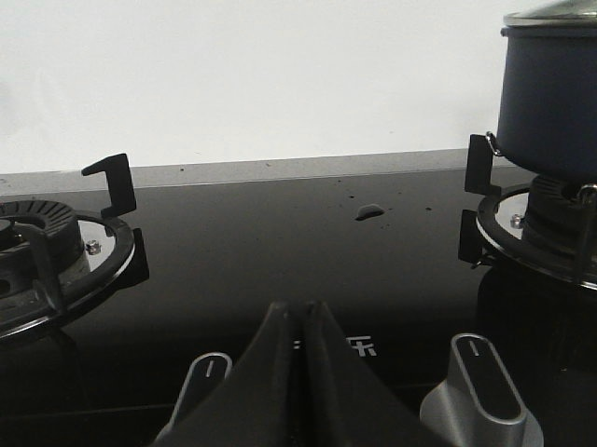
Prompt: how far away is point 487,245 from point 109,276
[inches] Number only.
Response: 10.4

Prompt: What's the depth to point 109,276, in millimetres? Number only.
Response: 311

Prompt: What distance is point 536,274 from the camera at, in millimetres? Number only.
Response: 294

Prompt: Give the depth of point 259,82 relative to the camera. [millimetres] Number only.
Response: 532

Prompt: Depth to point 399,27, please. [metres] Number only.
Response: 0.520

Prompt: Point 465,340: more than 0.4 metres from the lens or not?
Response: nope

